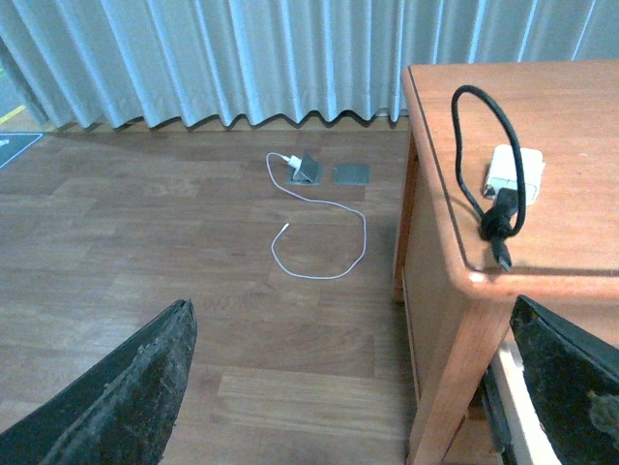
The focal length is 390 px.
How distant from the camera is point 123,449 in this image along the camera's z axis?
72 mm

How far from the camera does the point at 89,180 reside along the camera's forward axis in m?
1.375

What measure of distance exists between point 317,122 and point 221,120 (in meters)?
0.389

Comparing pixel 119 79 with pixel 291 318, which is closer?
pixel 291 318

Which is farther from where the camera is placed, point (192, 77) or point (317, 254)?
point (192, 77)

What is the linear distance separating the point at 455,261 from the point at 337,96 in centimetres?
133.1

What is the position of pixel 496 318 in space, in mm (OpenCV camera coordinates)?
(142, 61, 289)

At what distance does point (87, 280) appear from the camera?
100.4cm

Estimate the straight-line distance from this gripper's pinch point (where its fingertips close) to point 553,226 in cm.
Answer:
24.6

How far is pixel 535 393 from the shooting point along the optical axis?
88 mm

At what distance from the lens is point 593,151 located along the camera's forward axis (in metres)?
0.351

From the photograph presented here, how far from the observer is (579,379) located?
75 millimetres

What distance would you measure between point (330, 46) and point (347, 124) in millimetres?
310

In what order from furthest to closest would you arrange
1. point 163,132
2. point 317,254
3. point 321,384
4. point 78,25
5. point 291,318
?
1. point 163,132
2. point 78,25
3. point 317,254
4. point 291,318
5. point 321,384

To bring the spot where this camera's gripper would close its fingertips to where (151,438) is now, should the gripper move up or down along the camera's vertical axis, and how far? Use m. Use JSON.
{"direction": "down", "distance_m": 0.021}

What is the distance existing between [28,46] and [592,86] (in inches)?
69.98

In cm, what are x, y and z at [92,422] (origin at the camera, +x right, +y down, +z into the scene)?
(-3.6, 3.1, 6.4)

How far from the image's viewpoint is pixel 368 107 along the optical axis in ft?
4.718

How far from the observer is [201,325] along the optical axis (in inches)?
34.29

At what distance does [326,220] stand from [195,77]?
2.723ft

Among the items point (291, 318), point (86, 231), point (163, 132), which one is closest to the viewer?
point (291, 318)

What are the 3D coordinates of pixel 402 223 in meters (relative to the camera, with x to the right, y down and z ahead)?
(0.167, -0.026, 0.686)

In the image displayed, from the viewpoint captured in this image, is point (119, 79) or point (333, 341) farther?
point (119, 79)

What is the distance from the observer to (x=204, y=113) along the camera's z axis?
5.201ft

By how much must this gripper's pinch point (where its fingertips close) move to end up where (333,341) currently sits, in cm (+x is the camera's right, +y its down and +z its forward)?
(4.2, 19.7, 71.2)

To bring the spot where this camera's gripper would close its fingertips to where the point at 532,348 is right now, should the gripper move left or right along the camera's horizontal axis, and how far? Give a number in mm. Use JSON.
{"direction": "right", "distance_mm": 43}

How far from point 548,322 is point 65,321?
105.4 cm
